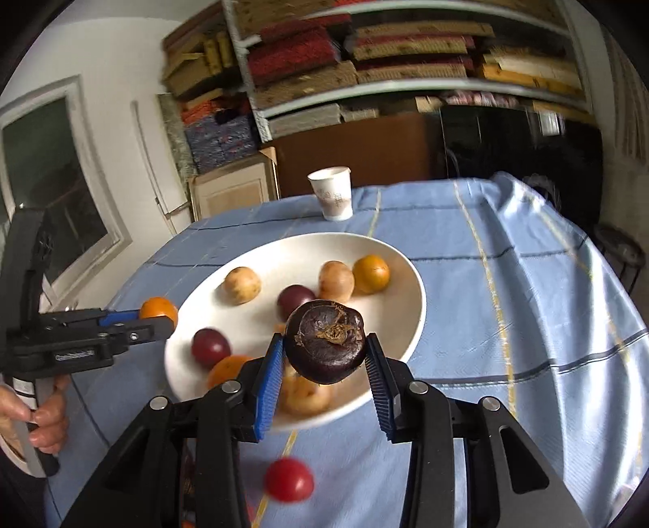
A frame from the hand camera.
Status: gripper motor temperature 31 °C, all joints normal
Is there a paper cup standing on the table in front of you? Yes, there is.
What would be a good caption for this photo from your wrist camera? A gripper holds a dark, shiny fruit above a white plate of assorted produce on a blue-covered table.
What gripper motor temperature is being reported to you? The gripper motor temperature is 31 °C.
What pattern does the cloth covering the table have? Dark and yellow lines
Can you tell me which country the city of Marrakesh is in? Morocco
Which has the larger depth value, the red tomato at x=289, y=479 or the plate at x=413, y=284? the plate
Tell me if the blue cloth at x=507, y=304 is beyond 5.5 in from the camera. yep
